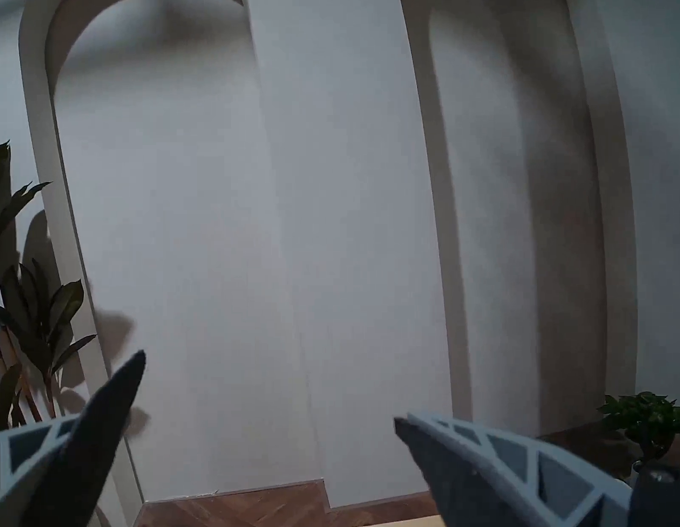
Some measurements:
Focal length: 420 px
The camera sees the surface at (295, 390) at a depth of 5ft.
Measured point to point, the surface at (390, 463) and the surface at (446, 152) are 4ft apart.
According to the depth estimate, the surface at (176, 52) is 5ft from the camera.
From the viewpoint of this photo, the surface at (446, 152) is 5ft away.
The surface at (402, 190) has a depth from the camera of 5ft.
